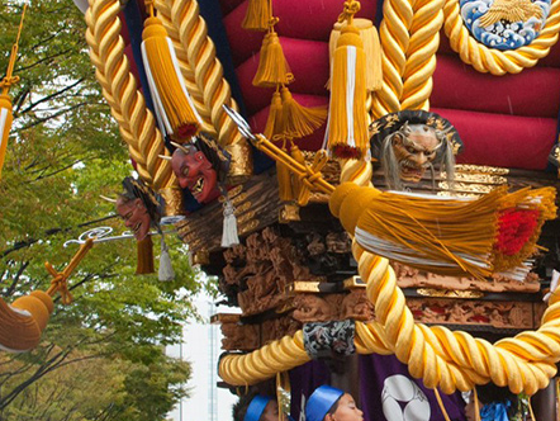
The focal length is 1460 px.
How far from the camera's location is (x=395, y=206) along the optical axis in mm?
7711

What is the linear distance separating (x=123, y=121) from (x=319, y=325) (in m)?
2.24

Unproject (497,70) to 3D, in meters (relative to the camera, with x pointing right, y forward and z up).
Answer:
(1.31, 8.75, 0.85)

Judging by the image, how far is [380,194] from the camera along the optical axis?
25.7 feet

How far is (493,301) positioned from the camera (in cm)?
885

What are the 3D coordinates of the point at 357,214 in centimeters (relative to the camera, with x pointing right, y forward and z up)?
(42, 787, -2)

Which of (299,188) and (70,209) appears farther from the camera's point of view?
(70,209)

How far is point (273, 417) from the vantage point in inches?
350

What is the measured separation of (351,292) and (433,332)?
63 centimetres

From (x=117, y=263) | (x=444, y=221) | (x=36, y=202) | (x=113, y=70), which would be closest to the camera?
(x=444, y=221)

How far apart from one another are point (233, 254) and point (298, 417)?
50.7 inches

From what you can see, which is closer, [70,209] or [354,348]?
[354,348]

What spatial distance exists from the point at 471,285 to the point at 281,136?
58.2 inches

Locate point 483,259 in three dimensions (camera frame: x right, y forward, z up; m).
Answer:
(1.08, 7.75, -0.26)

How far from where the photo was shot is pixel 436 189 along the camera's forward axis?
28.2ft

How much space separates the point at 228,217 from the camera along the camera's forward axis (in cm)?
902

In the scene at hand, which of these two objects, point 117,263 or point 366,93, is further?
point 117,263

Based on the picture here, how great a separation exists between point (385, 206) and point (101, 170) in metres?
14.6

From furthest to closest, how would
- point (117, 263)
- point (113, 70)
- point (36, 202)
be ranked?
point (117, 263) → point (36, 202) → point (113, 70)

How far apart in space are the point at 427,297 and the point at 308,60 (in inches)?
61.2

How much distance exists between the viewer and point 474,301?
8.75 meters

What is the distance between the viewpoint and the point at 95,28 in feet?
31.4

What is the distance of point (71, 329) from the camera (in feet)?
78.9
